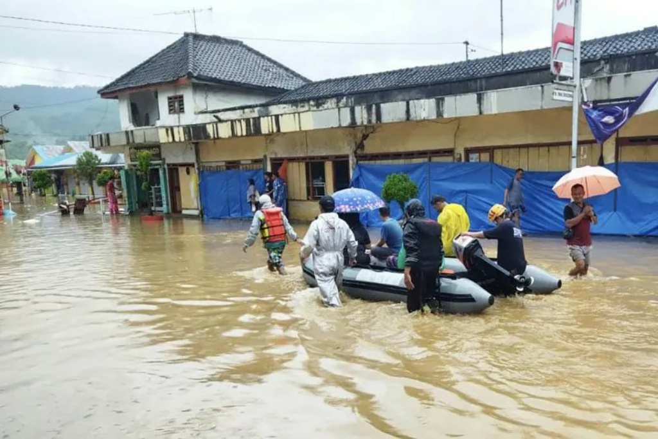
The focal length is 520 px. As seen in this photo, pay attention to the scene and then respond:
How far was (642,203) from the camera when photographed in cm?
1082

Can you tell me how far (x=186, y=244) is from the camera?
13.9 metres

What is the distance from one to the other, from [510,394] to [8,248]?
47.6 ft

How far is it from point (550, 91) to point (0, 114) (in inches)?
1527

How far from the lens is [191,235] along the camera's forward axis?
1584cm

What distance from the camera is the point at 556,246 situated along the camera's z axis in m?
10.9

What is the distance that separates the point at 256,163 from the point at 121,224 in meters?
5.79

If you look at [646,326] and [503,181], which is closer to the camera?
[646,326]

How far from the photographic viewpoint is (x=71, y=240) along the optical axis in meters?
15.6

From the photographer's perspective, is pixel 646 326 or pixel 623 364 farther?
pixel 646 326

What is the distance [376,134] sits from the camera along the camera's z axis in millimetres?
15453

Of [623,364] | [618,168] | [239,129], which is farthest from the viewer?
[239,129]

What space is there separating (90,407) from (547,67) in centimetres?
1291

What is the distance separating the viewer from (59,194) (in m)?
44.0

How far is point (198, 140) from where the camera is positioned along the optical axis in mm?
19250

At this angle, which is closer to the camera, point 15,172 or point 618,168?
point 618,168

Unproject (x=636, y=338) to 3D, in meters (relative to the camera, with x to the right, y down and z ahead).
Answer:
(3.16, 1.22, 5.34)

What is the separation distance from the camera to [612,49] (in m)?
13.7

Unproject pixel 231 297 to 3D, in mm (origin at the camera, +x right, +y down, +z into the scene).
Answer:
(-1477, 1184, 7895)

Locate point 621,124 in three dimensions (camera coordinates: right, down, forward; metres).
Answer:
(5.60, -1.82, 9.98)

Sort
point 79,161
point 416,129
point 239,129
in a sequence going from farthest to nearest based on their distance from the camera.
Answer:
1. point 79,161
2. point 239,129
3. point 416,129

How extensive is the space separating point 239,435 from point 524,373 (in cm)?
251

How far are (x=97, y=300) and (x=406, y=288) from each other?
4.80 meters
